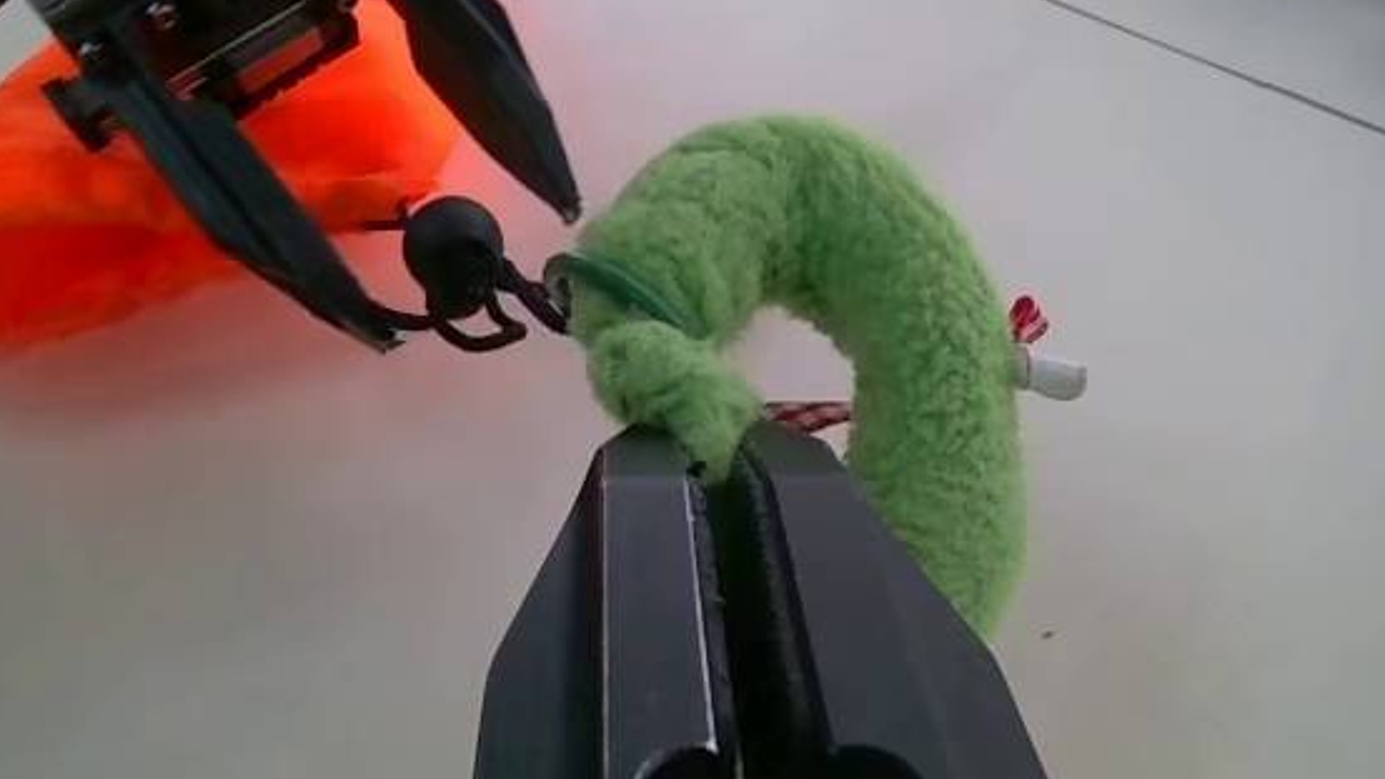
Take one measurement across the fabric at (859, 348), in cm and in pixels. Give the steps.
Real size ≈ 5.6 cm
Edges: (613, 206), (1019, 440)
Apparent size = √((1019 - 613)² + (440 - 206)²) = 469 px
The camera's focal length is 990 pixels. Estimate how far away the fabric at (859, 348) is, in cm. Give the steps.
Depth = focal length · real size / apparent size = 990 · 5.6 / 469 = 11.8 cm
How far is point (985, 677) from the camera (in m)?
0.06
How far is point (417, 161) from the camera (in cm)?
24.7
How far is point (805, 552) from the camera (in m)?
0.07
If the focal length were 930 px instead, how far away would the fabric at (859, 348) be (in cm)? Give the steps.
Depth = focal length · real size / apparent size = 930 · 5.6 / 469 = 11.1 cm
